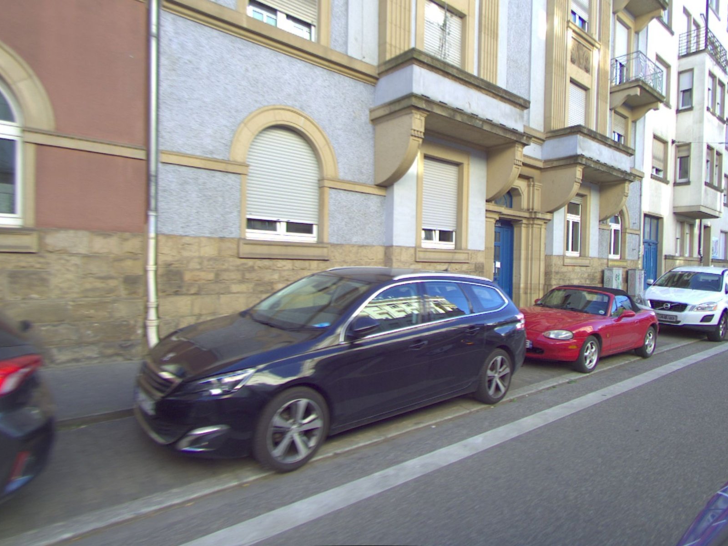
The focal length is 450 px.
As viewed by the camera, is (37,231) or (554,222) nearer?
(37,231)

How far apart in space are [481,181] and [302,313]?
23.4 ft

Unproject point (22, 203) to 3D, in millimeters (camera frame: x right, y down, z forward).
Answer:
(-4212, -830, 5619)

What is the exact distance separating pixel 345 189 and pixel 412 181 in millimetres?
1562

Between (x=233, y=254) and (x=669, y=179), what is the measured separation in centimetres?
2004

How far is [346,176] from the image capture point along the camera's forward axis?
28.1ft

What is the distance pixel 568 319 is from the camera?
270 inches

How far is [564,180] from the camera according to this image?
12506 mm

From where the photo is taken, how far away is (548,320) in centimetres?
700

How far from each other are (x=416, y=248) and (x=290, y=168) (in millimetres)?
3055

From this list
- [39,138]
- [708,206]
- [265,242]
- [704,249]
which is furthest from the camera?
[704,249]

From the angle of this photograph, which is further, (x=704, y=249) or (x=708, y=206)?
(x=704, y=249)

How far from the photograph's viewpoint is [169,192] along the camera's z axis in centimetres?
656

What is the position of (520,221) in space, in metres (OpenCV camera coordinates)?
(4.45, -1.42, 12.78)

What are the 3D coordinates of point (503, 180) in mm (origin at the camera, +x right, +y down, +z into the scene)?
(3286, -2094, 10555)

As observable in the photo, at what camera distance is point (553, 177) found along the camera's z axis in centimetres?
1278

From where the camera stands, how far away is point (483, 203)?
426 inches

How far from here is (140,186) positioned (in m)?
6.31

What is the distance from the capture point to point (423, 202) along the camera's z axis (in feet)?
32.1

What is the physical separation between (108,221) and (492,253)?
34.3 ft

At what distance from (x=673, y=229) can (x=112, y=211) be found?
22187 millimetres

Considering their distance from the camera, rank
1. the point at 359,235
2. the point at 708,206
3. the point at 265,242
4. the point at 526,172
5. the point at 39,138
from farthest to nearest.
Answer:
the point at 708,206
the point at 526,172
the point at 359,235
the point at 265,242
the point at 39,138

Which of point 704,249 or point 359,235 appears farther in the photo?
point 704,249
